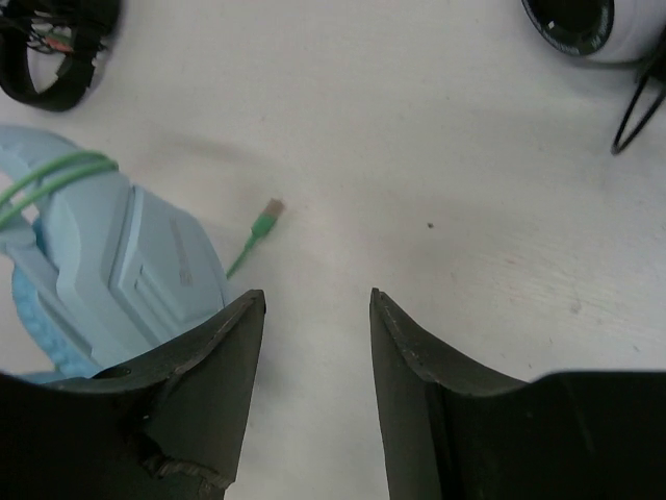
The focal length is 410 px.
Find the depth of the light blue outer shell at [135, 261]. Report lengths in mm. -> about 178mm
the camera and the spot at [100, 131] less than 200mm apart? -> no
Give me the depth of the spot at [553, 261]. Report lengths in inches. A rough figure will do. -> about 9in
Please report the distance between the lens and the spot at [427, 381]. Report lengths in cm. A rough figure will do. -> about 7cm
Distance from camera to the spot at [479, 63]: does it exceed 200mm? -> yes
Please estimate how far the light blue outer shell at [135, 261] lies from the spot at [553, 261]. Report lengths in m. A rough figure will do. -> about 0.21m
